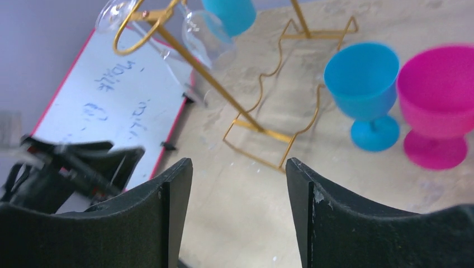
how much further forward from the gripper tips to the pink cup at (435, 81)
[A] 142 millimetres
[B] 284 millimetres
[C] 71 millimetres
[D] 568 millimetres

[A]

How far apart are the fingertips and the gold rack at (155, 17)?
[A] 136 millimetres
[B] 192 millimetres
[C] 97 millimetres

[B]

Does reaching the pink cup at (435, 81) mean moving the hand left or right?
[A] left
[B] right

[B]

